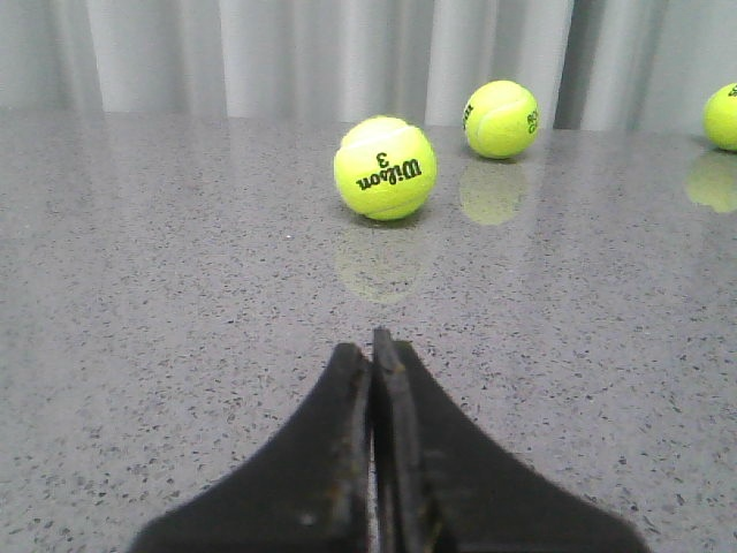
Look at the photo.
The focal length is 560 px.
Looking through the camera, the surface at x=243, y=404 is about 216 millimeters away.
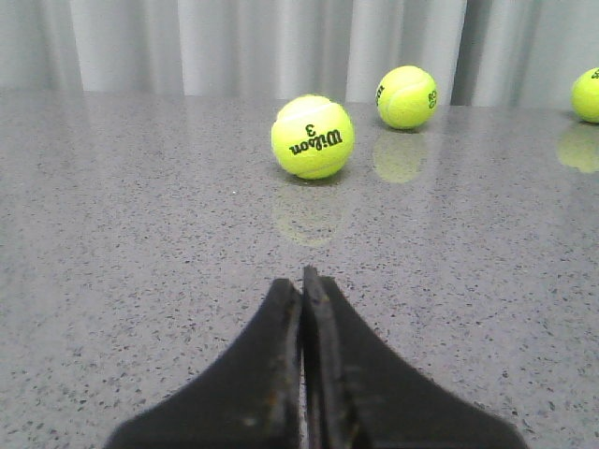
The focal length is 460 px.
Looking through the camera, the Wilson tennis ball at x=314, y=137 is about 346 millimeters away.
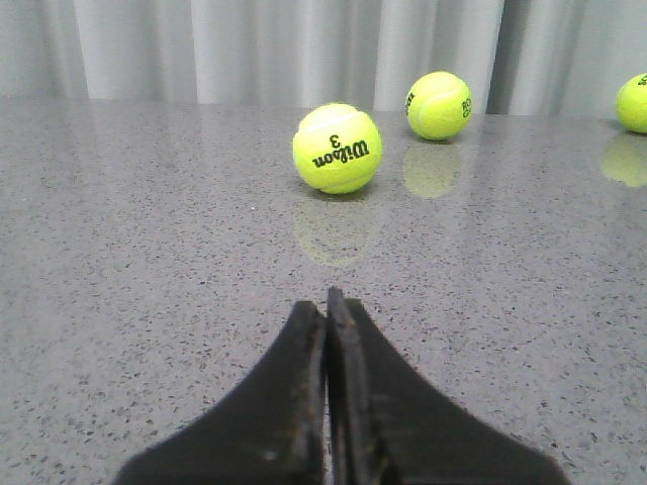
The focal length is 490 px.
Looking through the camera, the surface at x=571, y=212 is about 361 millimeters away.
